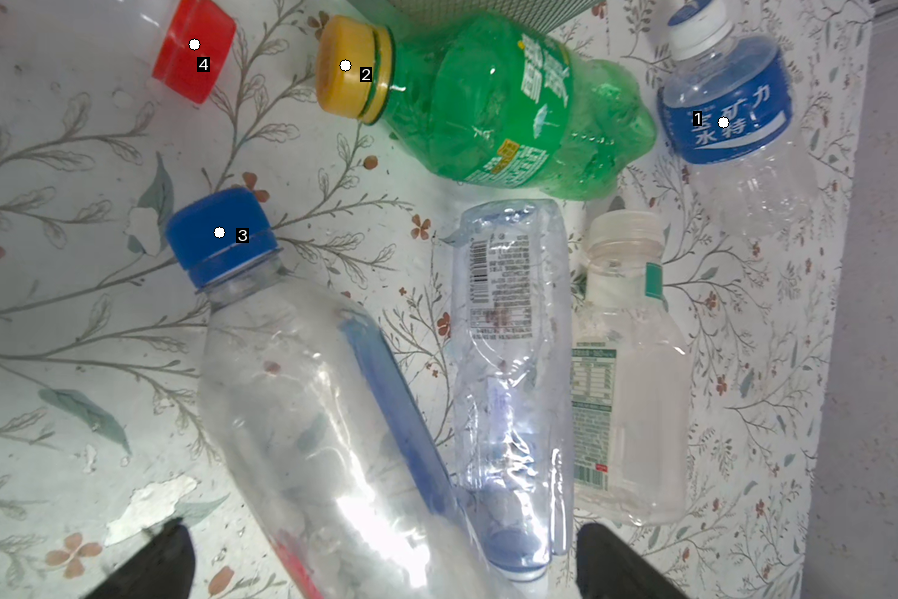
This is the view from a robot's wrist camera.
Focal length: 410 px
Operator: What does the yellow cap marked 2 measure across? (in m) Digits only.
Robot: 0.028
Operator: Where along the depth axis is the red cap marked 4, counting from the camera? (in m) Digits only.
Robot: 0.130
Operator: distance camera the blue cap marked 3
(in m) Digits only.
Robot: 0.120
